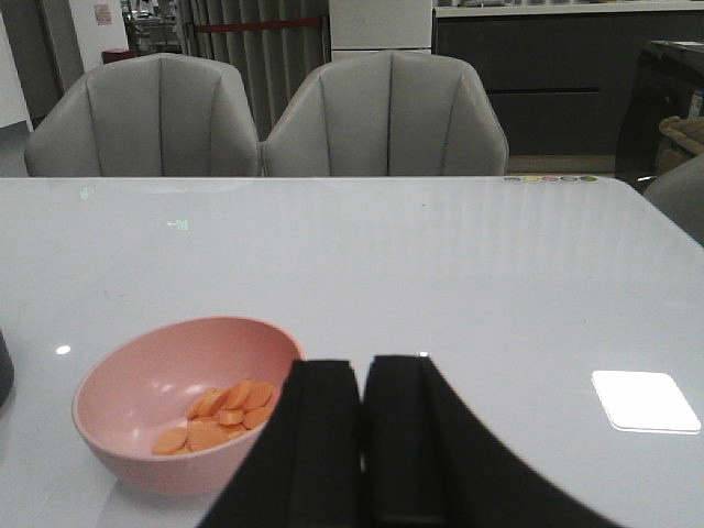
What's farther from the viewpoint: pixel (167, 485) or pixel (428, 213)? pixel (428, 213)
Estimate the camera's range to pixel (86, 271). 60.1cm
Estimate the distance between the camera and pixel (574, 487). 31.9cm
Give me the depth of pixel (101, 69). 117.2cm
Between pixel (694, 442) and pixel (39, 216), which is at greater depth? pixel (39, 216)
